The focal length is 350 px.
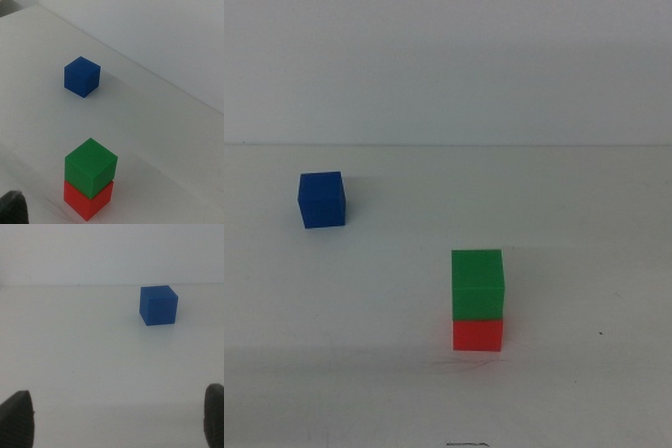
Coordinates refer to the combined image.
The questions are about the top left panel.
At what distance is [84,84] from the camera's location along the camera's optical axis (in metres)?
0.685

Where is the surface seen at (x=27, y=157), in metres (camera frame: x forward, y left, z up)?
(0.586, 0.141, -0.076)

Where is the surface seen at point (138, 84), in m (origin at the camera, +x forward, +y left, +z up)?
(0.755, -0.057, 0.058)

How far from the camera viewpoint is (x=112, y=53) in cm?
82.7

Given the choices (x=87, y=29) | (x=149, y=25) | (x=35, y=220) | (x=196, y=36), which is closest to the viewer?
(x=35, y=220)

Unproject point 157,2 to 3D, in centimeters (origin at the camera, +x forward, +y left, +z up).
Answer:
(69.3, -8.8, 21.4)

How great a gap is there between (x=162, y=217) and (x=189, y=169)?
0.368ft

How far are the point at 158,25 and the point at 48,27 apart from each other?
29.9 cm

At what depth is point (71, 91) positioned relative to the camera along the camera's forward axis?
0.716 metres

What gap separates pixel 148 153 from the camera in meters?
0.621

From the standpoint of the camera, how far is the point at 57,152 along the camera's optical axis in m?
0.600

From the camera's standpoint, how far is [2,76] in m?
0.725

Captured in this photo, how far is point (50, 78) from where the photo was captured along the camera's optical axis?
0.739m

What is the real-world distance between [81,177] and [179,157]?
23.5 cm

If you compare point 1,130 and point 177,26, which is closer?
point 1,130

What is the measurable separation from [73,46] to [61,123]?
0.817ft

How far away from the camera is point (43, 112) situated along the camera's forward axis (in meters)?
0.664

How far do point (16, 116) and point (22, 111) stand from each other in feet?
0.057

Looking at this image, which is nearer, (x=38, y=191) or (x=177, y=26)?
(x=38, y=191)

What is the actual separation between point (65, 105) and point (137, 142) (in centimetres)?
16.1

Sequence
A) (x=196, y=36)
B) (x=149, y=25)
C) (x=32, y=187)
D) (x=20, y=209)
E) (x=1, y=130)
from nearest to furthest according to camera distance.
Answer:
(x=20, y=209)
(x=32, y=187)
(x=1, y=130)
(x=196, y=36)
(x=149, y=25)

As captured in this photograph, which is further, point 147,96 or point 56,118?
point 147,96

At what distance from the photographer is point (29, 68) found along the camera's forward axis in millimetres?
754
